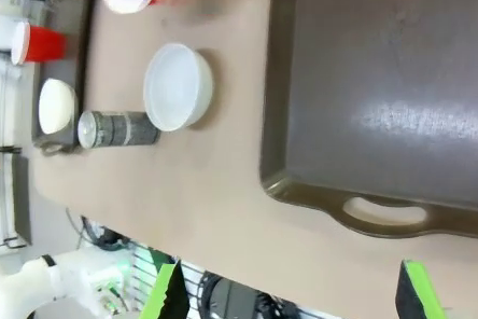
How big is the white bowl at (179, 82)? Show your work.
Actual span ≈ 11.4 cm
Edge pixels: (178, 43), (178, 128)
Span in pixels = 128 − 43 = 85 px
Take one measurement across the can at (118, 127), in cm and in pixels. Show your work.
Actual span ≈ 4.7 cm
Edge pixels: (118, 112), (118, 146)
Span in pixels = 146 − 112 = 34 px
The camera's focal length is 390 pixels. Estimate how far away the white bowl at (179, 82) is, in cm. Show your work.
Depth = focal length × actual span ÷ span in pixels = 390 × 11.4 ÷ 85 = 52.3 cm
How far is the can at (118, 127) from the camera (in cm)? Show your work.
Depth = focal length × actual span ÷ span in pixels = 390 × 4.7 ÷ 34 = 53.9 cm
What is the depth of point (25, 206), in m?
3.288
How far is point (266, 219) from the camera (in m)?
0.467
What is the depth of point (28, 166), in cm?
314.0
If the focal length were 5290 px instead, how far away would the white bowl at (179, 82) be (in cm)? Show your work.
Depth = focal length × actual span ÷ span in pixels = 5290 × 11.4 ÷ 85 = 709.5 cm
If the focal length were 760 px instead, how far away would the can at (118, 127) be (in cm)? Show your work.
Depth = focal length × actual span ÷ span in pixels = 760 × 4.7 ÷ 34 = 105.1 cm
